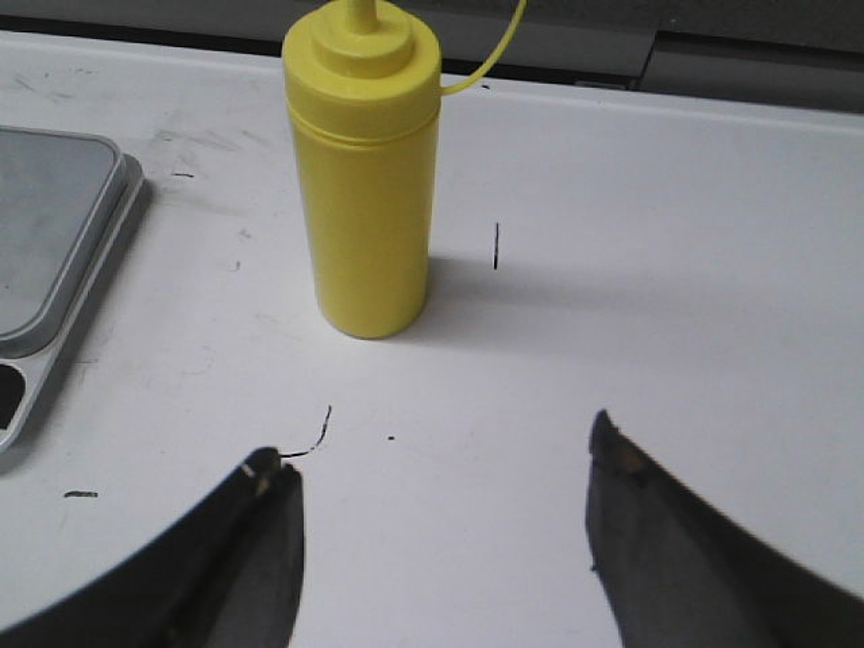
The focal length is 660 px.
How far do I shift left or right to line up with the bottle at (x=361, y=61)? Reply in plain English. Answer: My estimate is 0.028 metres left.
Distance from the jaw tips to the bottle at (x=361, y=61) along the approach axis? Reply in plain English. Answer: Something like 0.154 metres.
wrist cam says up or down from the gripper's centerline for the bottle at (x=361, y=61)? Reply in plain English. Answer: I'd say up.
